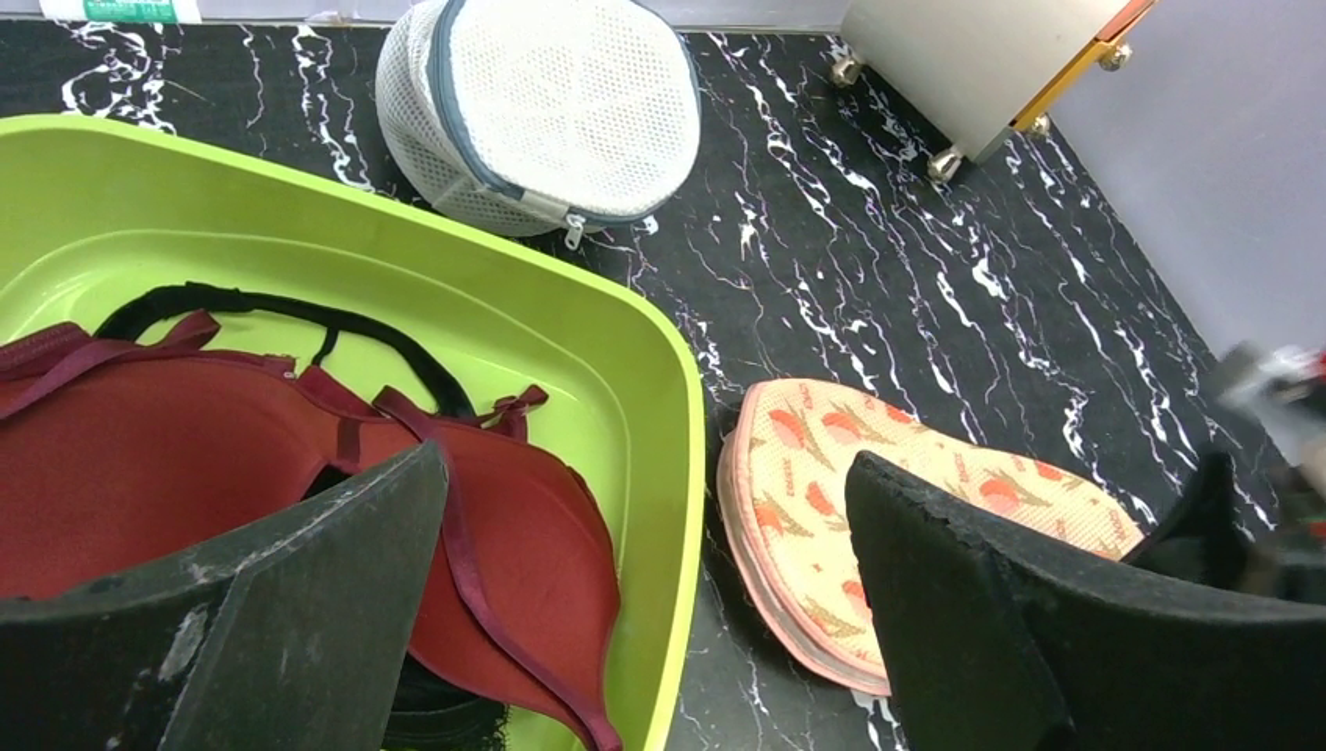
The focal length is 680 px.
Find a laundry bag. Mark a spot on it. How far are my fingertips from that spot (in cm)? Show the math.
Where the fingertips would meet: at (641, 467), depth ≈ 14.9 cm
Laundry bag: at (540, 94), depth ≈ 37.2 cm
Forward = object depth − fingertip depth = 37.2 − 14.9 = 22.3 cm
Right of the fingertips ≈ -5.9 cm
Down from the fingertips ≈ -17.7 cm
Straight-line distance = √(forward² + right² + down²) = √(22.3² + (-5.9)² + (-17.7)²) = 29.1 cm
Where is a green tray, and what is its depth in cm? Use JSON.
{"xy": [139, 210], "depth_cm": 32.8}
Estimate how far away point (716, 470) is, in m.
0.415
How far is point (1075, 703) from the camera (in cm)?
6.8
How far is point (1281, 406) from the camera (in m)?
0.271
